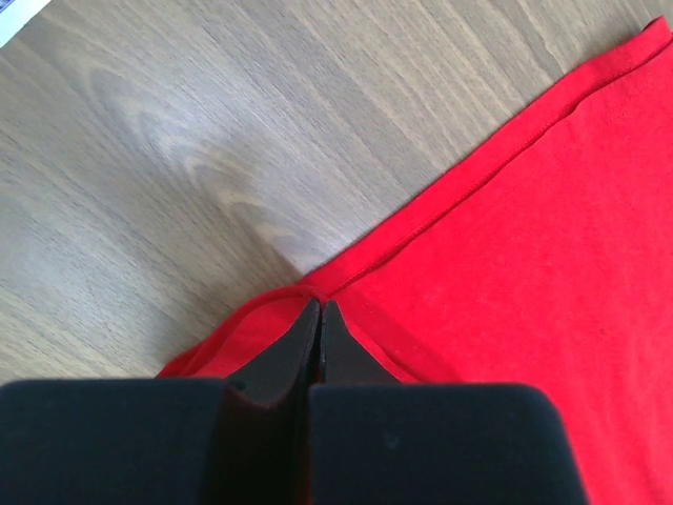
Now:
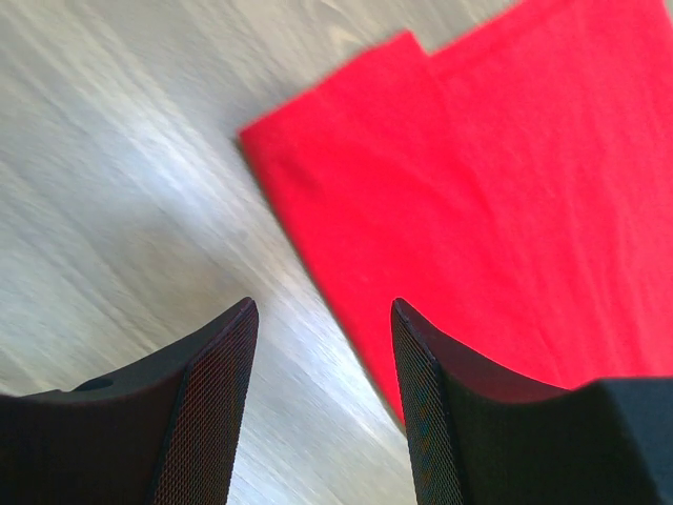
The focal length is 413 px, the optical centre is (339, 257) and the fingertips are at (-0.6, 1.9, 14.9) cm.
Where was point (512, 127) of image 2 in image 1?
[489, 278]
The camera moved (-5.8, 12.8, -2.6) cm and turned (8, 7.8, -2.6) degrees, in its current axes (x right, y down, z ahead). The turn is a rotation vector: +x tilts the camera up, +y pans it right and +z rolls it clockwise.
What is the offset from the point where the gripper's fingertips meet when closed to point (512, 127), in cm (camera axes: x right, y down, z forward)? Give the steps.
Match in image 1: (489, 278)
Lens distortion: small
Without the rotation = (489, 278) rotated by (-8, -7.8, 2.6) degrees = (428, 340)
Shift in y = 340 − 127 = 213 px
Pixels from centre = 340 − 257 = 83 px
Depth = (focal length × move down − pixels from centre × move ahead) ÷ shift = (413 × 12.8 − 83 × (-2.6)) ÷ 213 = (5286.4 − (-215.8)) ÷ 213 = 5502.2 ÷ 213 = 25.8 cm
Right of the camera ≈ 11.0 cm
Down from the camera ≈ -8.2 cm
From the fingertips = (right, down, depth) − fingertips = (11.0, -8.2, 25.8) − (-0.6, 1.9, 14.9) = (11.6, -10.1, 10.9) cm
If I closed now, would that point be between the fingertips? no
